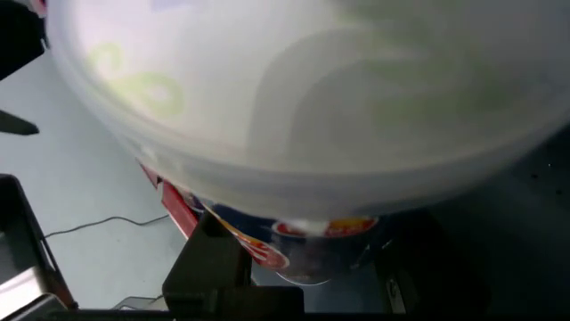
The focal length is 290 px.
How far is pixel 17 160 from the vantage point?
4.573 feet

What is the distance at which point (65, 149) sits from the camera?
1.433m

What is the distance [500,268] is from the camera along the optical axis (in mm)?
281

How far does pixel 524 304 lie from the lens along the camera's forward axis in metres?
0.265

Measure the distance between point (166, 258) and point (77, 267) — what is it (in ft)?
1.178

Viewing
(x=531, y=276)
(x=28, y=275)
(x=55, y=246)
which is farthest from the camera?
(x=55, y=246)

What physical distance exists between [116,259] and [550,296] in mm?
1322

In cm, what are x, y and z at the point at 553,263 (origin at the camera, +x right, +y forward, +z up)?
(25.6, 27.8, -9.6)

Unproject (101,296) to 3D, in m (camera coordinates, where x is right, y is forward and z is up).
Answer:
(-0.690, 1.117, -0.513)

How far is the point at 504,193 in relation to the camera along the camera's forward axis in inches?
12.33

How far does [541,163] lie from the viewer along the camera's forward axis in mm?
300

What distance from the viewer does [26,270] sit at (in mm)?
432

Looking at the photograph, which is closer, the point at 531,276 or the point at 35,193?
the point at 531,276

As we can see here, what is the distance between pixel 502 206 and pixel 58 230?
4.997 feet

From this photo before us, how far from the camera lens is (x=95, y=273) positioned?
1.159 metres

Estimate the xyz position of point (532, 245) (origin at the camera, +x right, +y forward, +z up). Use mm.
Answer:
(244, 287, -82)

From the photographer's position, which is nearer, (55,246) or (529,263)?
(529,263)

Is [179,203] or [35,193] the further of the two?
[35,193]

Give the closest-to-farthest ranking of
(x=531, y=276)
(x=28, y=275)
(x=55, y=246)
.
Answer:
(x=531, y=276), (x=28, y=275), (x=55, y=246)

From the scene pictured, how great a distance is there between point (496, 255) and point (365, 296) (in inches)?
5.53

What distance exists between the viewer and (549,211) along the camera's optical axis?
30.0 centimetres

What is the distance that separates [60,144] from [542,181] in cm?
178.8

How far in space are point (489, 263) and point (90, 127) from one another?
1714 mm
